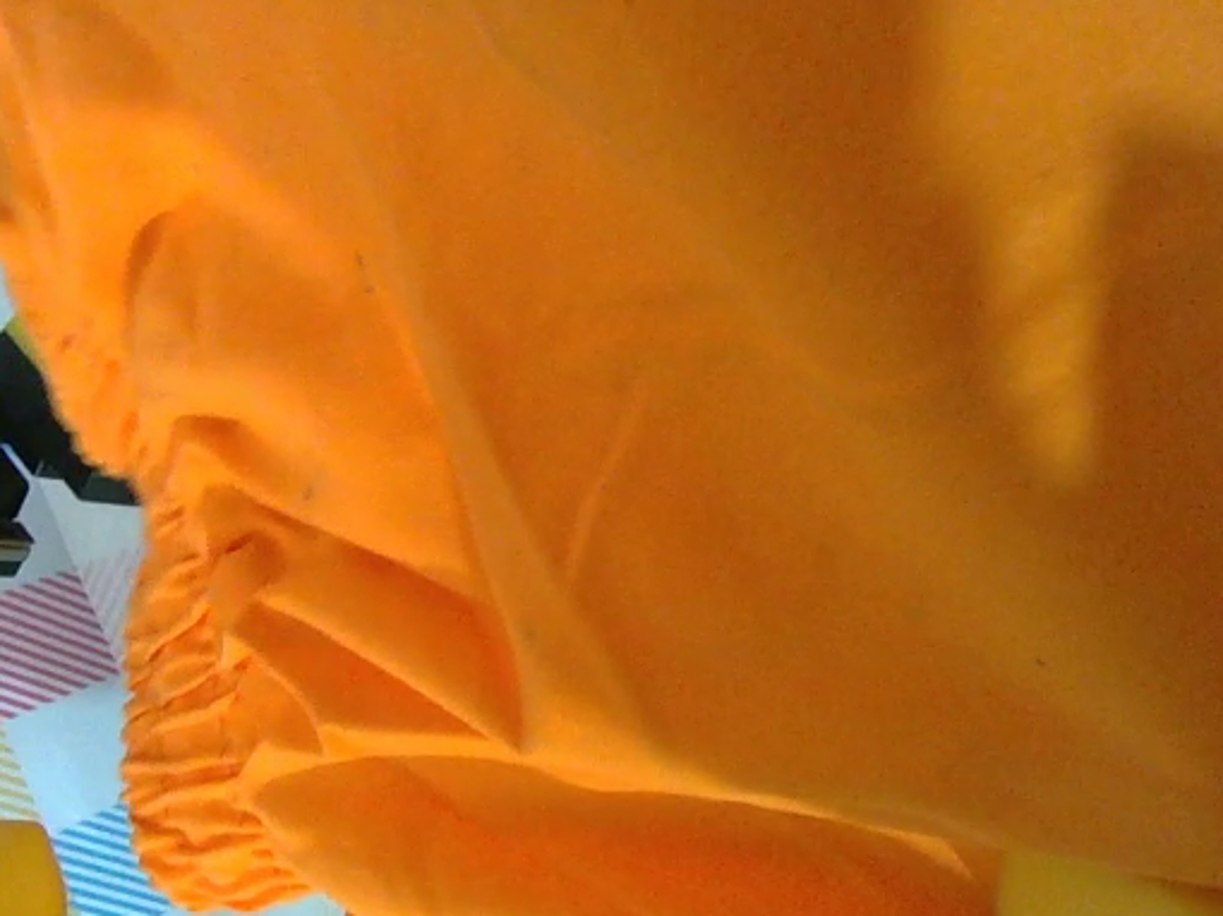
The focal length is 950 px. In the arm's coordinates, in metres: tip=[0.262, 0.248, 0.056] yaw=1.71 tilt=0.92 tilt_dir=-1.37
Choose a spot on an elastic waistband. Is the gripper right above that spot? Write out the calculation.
Elastic waistband: pixel (200, 727)
Spot straight below the gripper: (653, 787)
Error right in the image ~ -0.081 m
Error up in the image ~ -0.034 m (as if seen from straight overhead; perspective puts the point's pixel above the landing spot)
Image right, in the arm's axes = (cos(yaw), sin(yaw)) = (cos(1.71), sin(1.71)) = (-0.139, 0.990)
Image up, in the arm's axes = (-sin(yaw), cos(yaw)) = (-0.990, -0.139)
Move = error right * image right + error up * image up = -0.081 * (-0.139, 0.990) + (-0.034) * (-0.990, -0.139) = (0.045, -0.075) m
Target = tip + move = (0.262, 0.248) + (0.045, -0.075) = (0.307, 0.173) m
Distance to move = sqrt(0.045**2 + (-0.075)**2) = 0.087 m
Lined up (within 0.02 m)? 0.087 >= 0.02, so no
